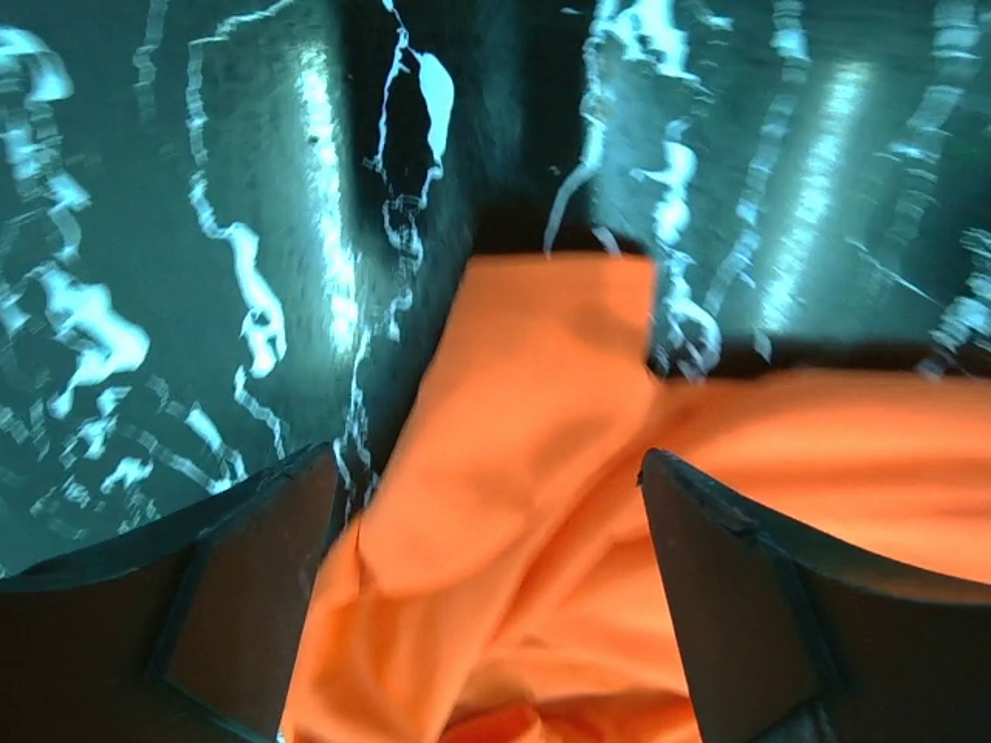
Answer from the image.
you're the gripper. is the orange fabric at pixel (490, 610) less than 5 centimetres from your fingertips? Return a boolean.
False
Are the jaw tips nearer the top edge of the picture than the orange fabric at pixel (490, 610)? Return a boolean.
True
